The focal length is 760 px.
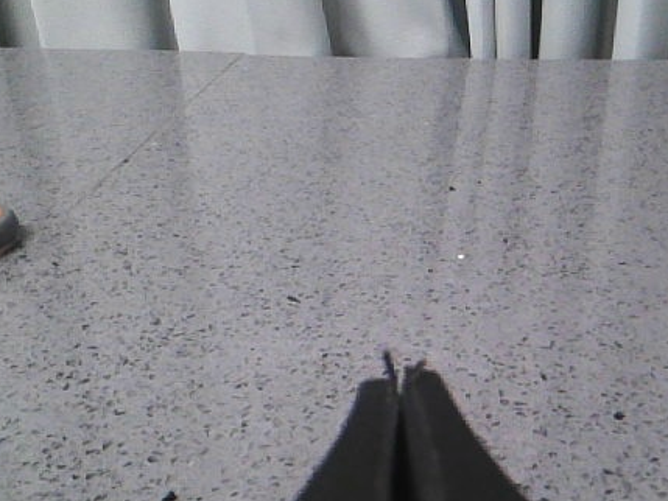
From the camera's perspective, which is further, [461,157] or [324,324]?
[461,157]

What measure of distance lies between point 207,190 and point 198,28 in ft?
1.017

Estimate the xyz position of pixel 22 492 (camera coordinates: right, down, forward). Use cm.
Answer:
(-8.4, 6.6, 22.0)

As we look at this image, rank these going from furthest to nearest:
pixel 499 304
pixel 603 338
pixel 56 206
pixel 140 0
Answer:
pixel 140 0 > pixel 56 206 > pixel 499 304 > pixel 603 338

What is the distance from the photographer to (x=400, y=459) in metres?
0.090

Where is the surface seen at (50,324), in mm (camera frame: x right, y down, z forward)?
(-103, 27, 293)

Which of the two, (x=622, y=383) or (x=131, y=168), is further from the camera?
(x=131, y=168)

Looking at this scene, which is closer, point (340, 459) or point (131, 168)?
point (340, 459)

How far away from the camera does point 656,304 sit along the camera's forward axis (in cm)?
27.9

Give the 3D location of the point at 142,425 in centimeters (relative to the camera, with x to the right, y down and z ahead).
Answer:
(-5.7, 5.3, 24.1)

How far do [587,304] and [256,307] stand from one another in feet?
0.412

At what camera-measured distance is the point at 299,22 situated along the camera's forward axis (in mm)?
641

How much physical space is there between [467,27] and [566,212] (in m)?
0.351

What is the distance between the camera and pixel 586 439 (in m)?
0.221

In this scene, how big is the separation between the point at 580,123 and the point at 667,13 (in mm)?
209

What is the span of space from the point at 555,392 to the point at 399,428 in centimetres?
15.9

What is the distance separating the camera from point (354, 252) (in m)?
0.329

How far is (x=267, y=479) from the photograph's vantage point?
0.711 feet

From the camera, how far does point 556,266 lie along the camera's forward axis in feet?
1.010

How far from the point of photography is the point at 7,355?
27.8cm

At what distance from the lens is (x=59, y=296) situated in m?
0.311

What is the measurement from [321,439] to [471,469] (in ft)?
0.488

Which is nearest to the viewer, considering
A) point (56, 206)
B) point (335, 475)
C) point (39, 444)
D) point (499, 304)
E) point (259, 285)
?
point (335, 475)
